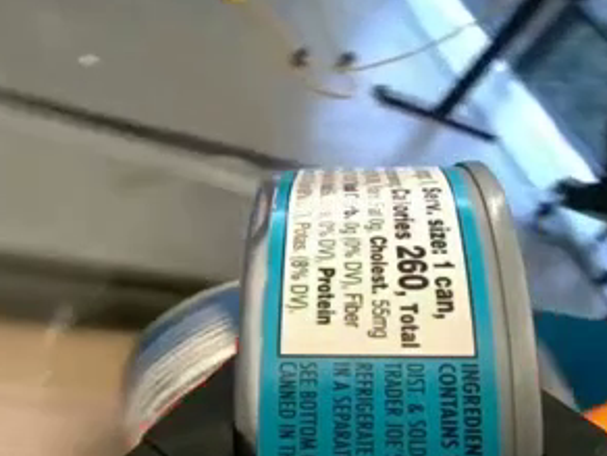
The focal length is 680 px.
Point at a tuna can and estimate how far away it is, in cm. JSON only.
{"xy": [371, 388], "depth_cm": 7.6}
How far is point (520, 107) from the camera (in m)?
3.79
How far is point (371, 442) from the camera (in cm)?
7.4
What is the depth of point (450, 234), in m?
0.09
